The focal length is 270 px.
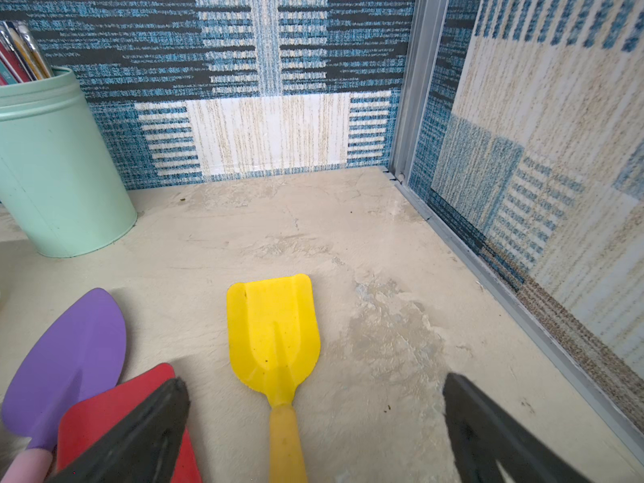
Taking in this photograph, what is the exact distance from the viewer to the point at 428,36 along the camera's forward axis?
395 mm

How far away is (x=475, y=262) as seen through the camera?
33.3 centimetres

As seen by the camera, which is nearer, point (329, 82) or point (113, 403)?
point (113, 403)

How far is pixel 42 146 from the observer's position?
0.819ft

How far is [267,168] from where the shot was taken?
1.625 feet

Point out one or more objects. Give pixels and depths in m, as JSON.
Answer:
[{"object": "yellow shovel", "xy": [273, 334], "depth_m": 0.226}]

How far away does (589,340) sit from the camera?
0.251 meters

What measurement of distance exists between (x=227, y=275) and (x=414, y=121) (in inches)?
14.60

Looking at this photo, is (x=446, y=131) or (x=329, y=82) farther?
(x=329, y=82)

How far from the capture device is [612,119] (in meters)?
0.214

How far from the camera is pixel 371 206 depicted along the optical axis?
0.410m

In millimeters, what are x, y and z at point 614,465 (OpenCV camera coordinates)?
(184, 131, 179)

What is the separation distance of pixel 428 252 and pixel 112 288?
0.351 m

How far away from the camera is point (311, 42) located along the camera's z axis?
0.408 m

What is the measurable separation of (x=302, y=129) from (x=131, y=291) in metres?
0.351

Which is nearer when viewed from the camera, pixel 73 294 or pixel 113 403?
pixel 113 403

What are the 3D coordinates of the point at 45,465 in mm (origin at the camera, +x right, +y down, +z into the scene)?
(-166, 125, 158)

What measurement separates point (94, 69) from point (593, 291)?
61.1cm
